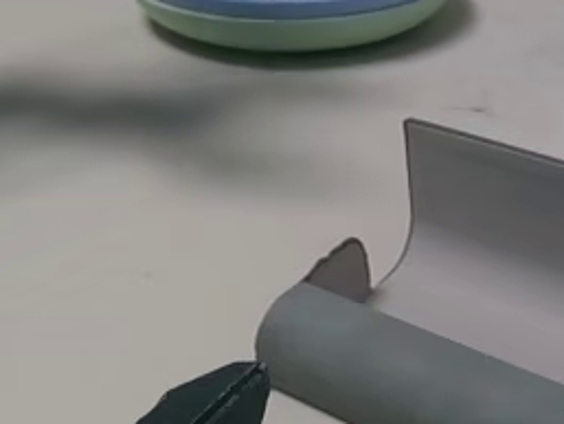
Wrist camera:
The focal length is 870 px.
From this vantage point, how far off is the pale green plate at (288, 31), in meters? Approx. 0.456 m
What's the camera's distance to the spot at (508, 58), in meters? Approx. 0.468 m
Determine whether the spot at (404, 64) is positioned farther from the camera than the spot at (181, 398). Yep
